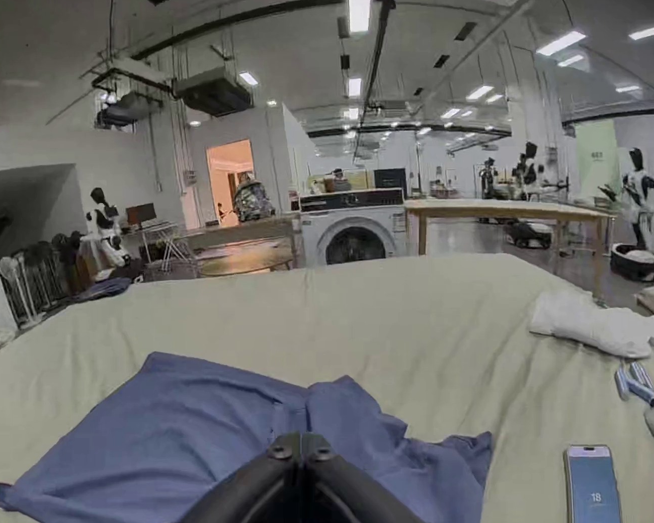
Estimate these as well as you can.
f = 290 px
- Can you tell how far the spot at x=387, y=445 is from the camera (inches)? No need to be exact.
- 11 in
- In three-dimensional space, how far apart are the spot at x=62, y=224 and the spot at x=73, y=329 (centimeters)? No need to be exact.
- 537 cm
